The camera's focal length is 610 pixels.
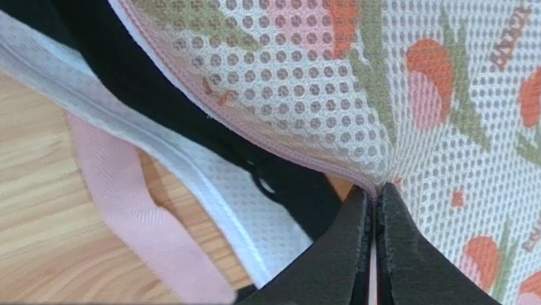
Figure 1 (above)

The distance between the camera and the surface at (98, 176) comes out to twenty-five centimetres.
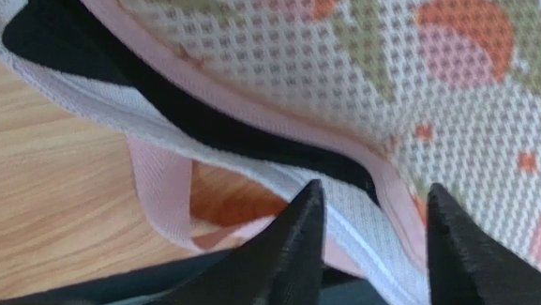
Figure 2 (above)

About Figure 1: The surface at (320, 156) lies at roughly fourteen centimetres from the camera.
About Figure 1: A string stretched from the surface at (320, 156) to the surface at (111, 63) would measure eight centimetres.
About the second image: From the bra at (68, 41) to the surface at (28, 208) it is nine centimetres.
